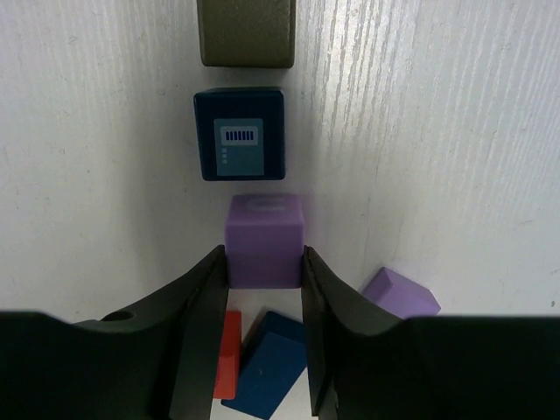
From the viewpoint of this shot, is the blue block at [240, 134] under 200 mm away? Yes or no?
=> yes
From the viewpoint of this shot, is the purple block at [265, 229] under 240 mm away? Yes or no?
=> yes
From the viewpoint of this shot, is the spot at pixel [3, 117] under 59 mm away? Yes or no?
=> no
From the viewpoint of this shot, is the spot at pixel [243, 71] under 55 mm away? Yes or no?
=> no
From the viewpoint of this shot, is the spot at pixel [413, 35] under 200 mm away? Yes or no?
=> yes
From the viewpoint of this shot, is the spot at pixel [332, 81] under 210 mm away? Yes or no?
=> yes
